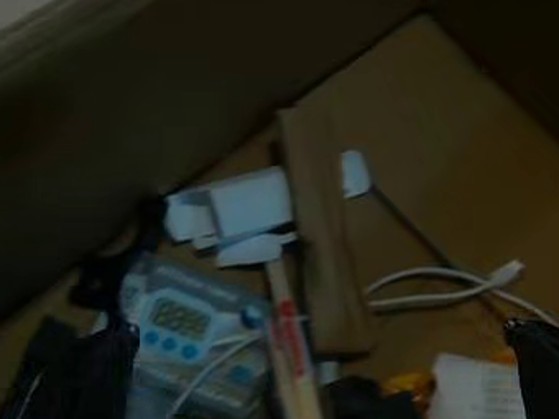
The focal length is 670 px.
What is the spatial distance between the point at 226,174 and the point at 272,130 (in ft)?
0.148

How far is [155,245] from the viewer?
37.1 centimetres

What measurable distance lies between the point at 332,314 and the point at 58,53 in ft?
0.671

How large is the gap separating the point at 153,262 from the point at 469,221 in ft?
0.662

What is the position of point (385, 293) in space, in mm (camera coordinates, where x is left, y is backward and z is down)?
(-62, -392, 50)

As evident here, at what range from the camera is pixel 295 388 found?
326 mm

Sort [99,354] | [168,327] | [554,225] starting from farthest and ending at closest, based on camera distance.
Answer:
1. [554,225]
2. [168,327]
3. [99,354]

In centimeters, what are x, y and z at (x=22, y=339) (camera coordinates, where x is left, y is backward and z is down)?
(13.3, -34.1, 6.7)

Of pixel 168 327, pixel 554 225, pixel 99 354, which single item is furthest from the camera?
pixel 554 225

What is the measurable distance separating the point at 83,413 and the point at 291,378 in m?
0.262

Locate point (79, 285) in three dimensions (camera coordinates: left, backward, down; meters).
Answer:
(0.107, -0.356, 0.041)

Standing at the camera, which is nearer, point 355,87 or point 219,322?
point 219,322

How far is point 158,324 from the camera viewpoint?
34.1cm

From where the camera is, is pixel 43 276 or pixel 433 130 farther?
pixel 433 130

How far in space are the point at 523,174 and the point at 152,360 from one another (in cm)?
27.8

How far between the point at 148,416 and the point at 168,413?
12mm

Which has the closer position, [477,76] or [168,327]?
[168,327]

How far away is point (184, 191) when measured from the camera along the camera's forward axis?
1.274 ft

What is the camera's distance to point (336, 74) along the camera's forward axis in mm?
450

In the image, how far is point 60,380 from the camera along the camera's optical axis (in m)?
0.081

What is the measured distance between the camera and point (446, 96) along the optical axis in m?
0.466

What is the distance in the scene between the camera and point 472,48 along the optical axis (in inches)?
18.81

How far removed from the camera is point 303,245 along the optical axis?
0.376 meters
